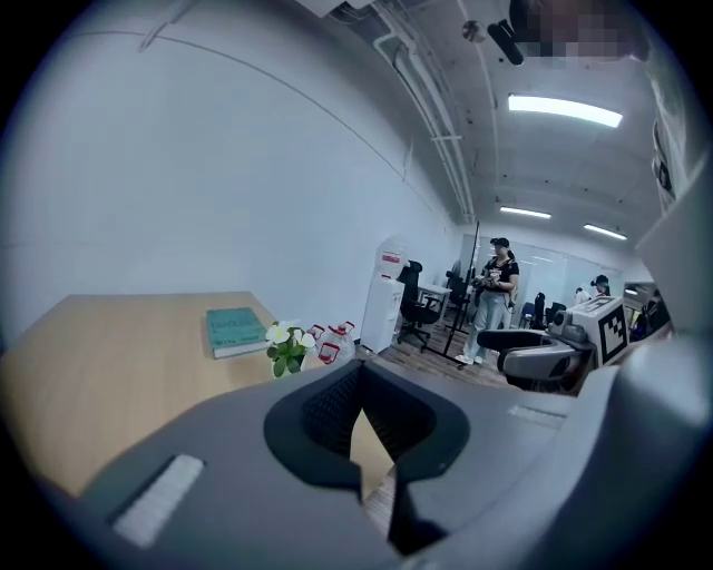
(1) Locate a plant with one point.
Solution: x=287, y=349
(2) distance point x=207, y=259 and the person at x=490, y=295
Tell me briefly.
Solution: Somewhere around 8.6ft.
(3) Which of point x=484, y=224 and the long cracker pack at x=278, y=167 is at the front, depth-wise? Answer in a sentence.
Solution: I don't see the long cracker pack anywhere in the frame.
